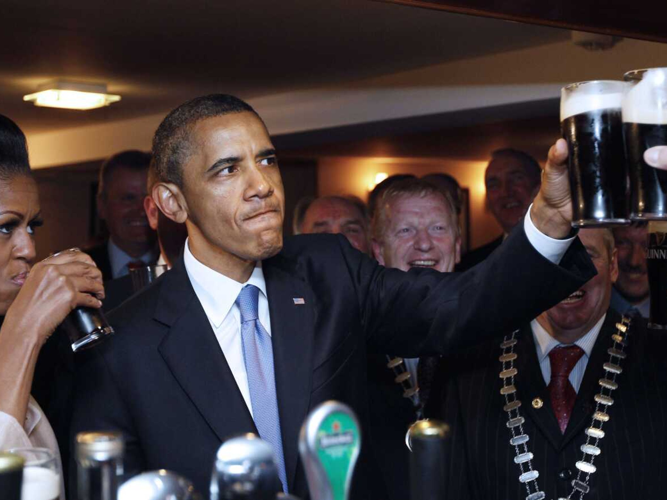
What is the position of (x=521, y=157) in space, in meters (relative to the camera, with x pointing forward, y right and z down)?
(5.53, 1.13, -0.55)

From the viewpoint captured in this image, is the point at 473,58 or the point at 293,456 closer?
the point at 293,456

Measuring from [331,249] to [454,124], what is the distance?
5093 mm

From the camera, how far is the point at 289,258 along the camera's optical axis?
2.36 m

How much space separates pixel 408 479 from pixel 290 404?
675mm

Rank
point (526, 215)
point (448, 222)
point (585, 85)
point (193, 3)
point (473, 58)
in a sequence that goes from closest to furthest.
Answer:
point (585, 85) → point (526, 215) → point (448, 222) → point (193, 3) → point (473, 58)

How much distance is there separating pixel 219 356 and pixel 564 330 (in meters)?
1.06

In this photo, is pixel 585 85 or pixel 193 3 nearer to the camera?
pixel 585 85

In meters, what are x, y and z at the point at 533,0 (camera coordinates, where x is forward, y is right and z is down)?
(2.00, 0.43, -0.54)

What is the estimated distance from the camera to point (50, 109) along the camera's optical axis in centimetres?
836

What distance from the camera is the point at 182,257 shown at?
2.31 meters

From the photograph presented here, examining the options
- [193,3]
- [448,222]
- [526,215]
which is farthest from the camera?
[193,3]

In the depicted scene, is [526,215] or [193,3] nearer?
[526,215]

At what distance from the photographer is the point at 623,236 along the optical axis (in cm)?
414

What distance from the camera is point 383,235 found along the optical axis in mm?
3394

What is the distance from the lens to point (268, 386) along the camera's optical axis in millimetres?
2099

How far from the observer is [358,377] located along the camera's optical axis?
2223mm

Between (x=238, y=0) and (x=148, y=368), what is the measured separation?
3.04 metres

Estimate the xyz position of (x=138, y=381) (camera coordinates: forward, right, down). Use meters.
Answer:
(2.04, -0.44, 0.29)

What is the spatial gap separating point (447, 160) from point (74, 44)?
8.53m

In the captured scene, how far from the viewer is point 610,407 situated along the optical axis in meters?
2.45

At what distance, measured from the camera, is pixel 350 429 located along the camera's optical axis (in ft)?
3.49

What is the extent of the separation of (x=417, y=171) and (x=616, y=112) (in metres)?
12.6
